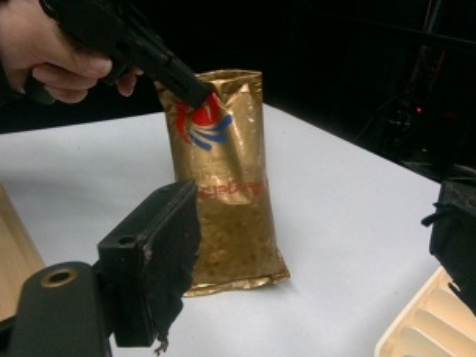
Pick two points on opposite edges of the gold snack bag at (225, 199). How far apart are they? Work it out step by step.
Physical size ≈ 19.3 cm
Opposite edges: (207, 72), (238, 289)
Size in the image = sqrt((238 - 207)^2 + (289 - 72)^2) = 219 px
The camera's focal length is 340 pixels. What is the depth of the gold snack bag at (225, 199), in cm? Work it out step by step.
Depth = focal length * physical size / size in the image = 340 * 19.3 / 219 = 30.0 cm
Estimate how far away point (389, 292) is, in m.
0.320
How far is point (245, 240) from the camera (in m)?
0.297
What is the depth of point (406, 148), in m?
2.062
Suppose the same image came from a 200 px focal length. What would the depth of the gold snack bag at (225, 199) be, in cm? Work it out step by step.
Depth = focal length * physical size / size in the image = 200 * 19.3 / 219 = 17.6 cm
